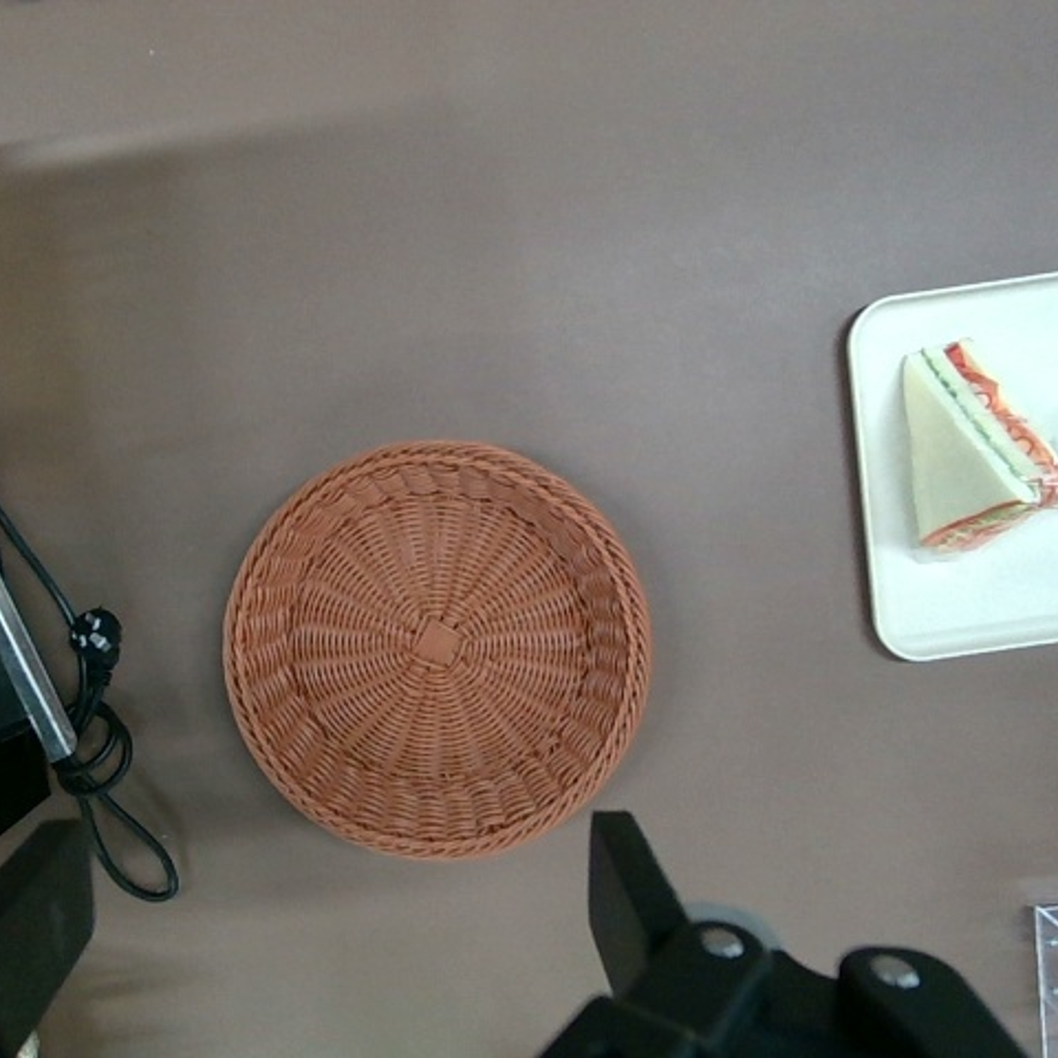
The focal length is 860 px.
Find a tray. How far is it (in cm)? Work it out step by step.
Position in the image: (997, 607)
Edges: (994, 282), (1029, 647)
Apparent size = √((1029 - 994)² + (647 - 282)²) = 367 px
Physical size ≈ 26.7 cm
Depth = focal length × physical size / apparent size = 860 × 26.7 / 367 = 62.6 cm
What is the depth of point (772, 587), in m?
0.631
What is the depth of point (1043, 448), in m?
0.530
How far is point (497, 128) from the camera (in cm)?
60.1
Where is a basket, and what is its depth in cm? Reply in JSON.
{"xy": [439, 644], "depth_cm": 62.7}
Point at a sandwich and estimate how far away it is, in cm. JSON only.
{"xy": [975, 441], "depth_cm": 54.4}
